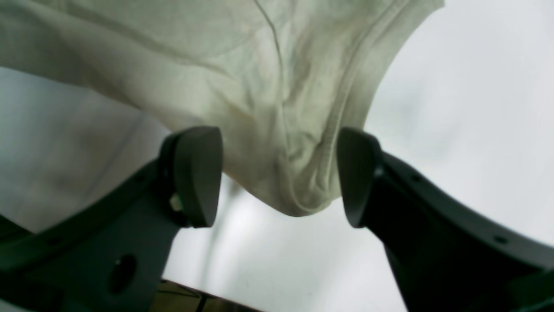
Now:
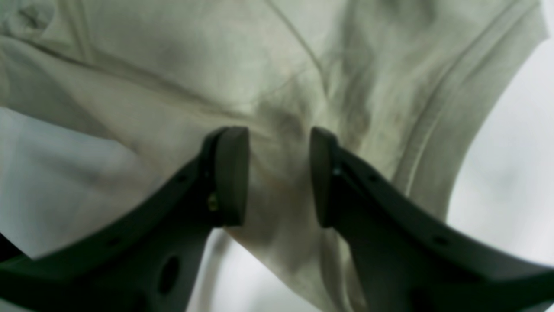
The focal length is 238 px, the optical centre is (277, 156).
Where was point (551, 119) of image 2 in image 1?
[443, 84]
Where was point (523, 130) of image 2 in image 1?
[426, 91]
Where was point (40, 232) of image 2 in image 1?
[6, 185]
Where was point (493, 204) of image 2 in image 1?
[407, 144]
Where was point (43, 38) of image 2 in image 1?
out of view
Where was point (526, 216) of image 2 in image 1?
[428, 152]
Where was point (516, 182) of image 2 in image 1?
[421, 128]
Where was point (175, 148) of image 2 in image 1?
[163, 92]
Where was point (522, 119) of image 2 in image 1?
[425, 83]
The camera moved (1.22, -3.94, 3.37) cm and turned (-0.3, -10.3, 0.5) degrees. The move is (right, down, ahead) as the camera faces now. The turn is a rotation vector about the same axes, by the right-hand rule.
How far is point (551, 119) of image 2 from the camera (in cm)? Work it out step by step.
Match in image 1: (443, 84)
Lens distortion: too large to triangulate
Estimated depth ≈ 12.8 cm
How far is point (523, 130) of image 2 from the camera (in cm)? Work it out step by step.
Match in image 1: (426, 91)
Lens distortion: small
With the camera's turn undone = (426, 91) rotated by (0.3, 10.3, -0.5) degrees = (494, 78)
Parallax in y = 78 - 130 = -52 px
Pixels from centre = 78 - 156 = -78 px
Depth = (focal length × move down - pixels from centre × move ahead) / parallax = (238 × (-3.94) - (-78) × 3.37) / (-52) = (-937.72 - (-262.86)) / (-52) = -674.86 / (-52) = 13.0 cm
